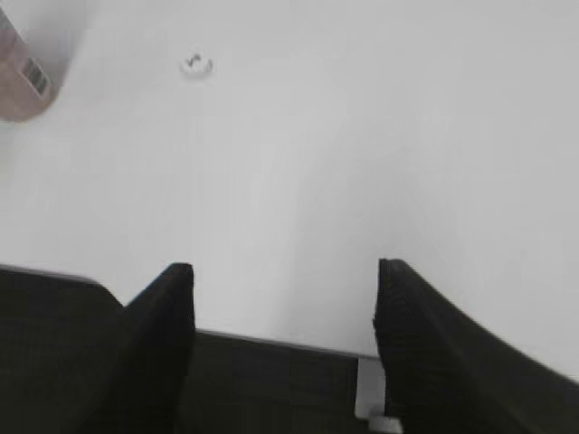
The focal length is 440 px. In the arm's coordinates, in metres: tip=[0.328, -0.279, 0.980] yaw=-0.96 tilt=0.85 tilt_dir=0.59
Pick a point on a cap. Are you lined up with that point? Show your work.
Cap: at (194, 64)
Going straight down, the gripper lands at: (270, 389)
Error right in the image ≈ -0.072 m
Error up in the image ≈ 0.254 m
Image right, in the arm's axes = (cos(yaw), sin(yaw)) = (cos(-0.96), sin(-0.96)) = (0.574, -0.819)
Image up, in the arm's axes = (-sin(yaw), cos(yaw)) = (0.819, 0.574)
Move = error right × image right + error up × image up = -0.072 × (0.574, -0.819) + 0.254 × (0.819, 0.574) = (0.167, 0.205) m
Target = tip + move = (0.328, -0.279) + (0.167, 0.205) = (0.495, -0.074) m
Length of the move = √(0.167² + 0.205²) = 0.264 m
Lined up (within 0.02 m)? 0.264 ≥ 0.02, so no
